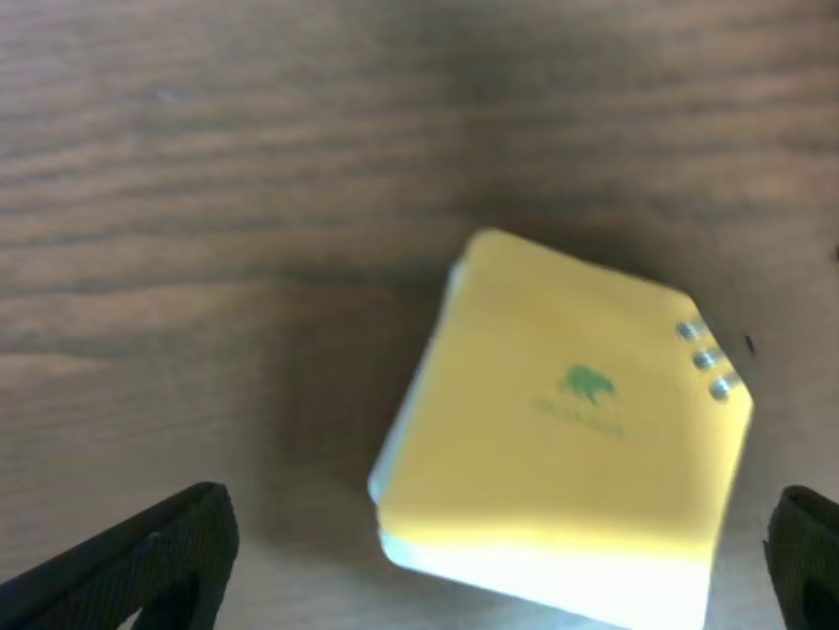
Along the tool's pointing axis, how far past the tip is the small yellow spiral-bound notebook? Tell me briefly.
29 millimeters ahead.
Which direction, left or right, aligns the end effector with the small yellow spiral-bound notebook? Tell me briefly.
right
